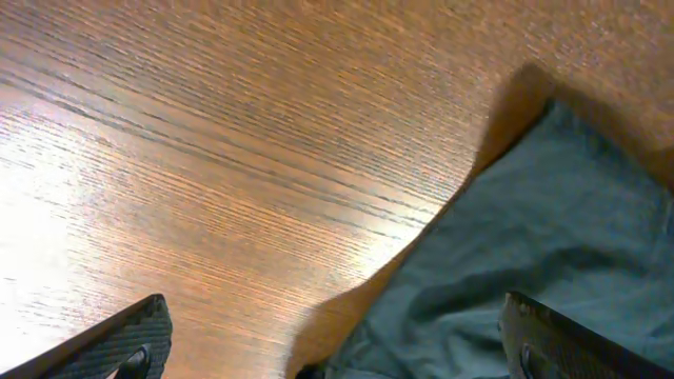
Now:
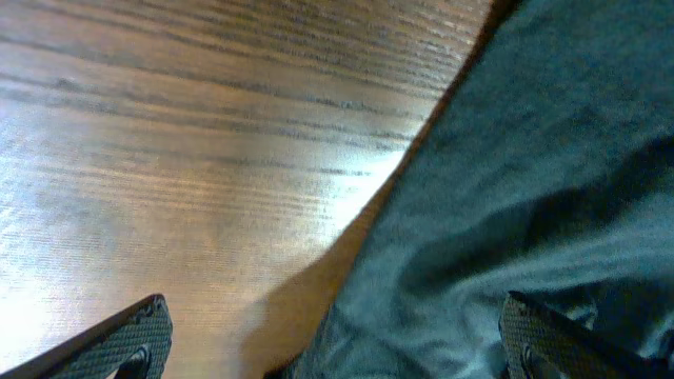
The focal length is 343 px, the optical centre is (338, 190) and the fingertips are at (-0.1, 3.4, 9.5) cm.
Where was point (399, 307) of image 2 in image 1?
[405, 329]
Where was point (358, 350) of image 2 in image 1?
[375, 352]
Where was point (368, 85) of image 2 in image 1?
[404, 192]
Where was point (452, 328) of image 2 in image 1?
[438, 350]
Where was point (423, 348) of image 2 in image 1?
[417, 363]
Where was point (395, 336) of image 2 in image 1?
[399, 350]
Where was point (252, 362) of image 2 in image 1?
[300, 354]
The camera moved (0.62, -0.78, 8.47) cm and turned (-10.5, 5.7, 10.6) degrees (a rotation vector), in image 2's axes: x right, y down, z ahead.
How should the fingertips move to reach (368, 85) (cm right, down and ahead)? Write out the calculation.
Same point in image 1: (404, 192)
Lens distortion: small
With the camera's turn undone = (404, 192) rotated by (10.5, -5.7, -10.6) degrees = (364, 120)
Shift in y = 120 - 85 = 35 px
Pixels from centre = 120 - 190 = -70 px
Depth = (focal length · move down - pixels from centre · move ahead) / shift = (343 · (-0.78) - (-70) · 8.47) / 35 = (-267.54 - (-592.9)) / 35 = 325.36 / 35 = 9.3 cm
Right of the camera = (x - centre x) · depth / focal length = (368 - 338) · 9.3 / 343 = 0.8 cm
Down from the camera = (y - centre y) · depth / focal length = (85 - 190) · 9.3 / 343 = -2.8 cm
From the fingertips = (right, down, depth) - fingertips = (0.8, -2.8, 9.3) - (-0.1, 3.4, 9.5) = (0.9, -6.2, -0.2) cm
If I closed now, would that point be between the fingertips? no
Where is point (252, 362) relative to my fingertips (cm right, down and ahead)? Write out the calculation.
Same point in image 1: (300, 354)
Lens distortion: small
With the camera's turn undone = (300, 354) rotated by (10.5, -5.7, -10.6) degrees = (293, 291)
Shift in y = 291 - 362 = -71 px
Pixels from centre = 291 - 190 = 101 px
Depth = (focal length · move down - pixels from centre · move ahead) / shift = (343 · (-0.78) - 101 · 8.47) / (-71) = (-267.54 - 855.47) / (-71) = -1123.01 / (-71) = 15.8 cm
Right of the camera = (x - centre x) · depth / focal length = (252 - 338) · 15.8 / 343 = -4.0 cm
Down from the camera = (y - centre y) · depth / focal length = (362 - 190) · 15.8 / 343 = 7.9 cm
From the fingertips = (right, down, depth) - fingertips = (-4.0, 7.9, 15.8) - (-0.1, 3.4, 9.5) = (-3.9, 4.5, 6.3) cm
If I closed now, would that point be between the fingertips? no
